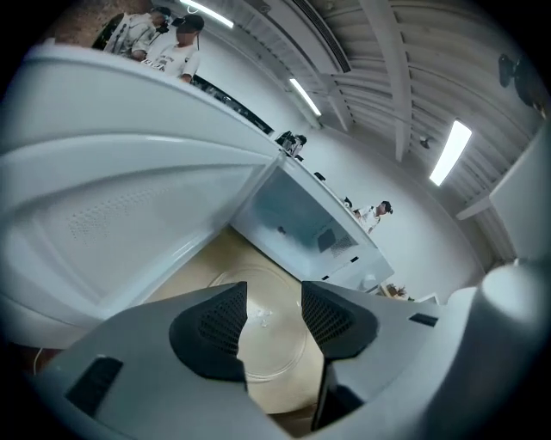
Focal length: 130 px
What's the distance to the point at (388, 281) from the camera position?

~1946 millimeters

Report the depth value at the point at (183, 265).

~212 millimeters

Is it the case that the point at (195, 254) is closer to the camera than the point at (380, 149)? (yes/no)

Yes

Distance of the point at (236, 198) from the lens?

~266 millimeters

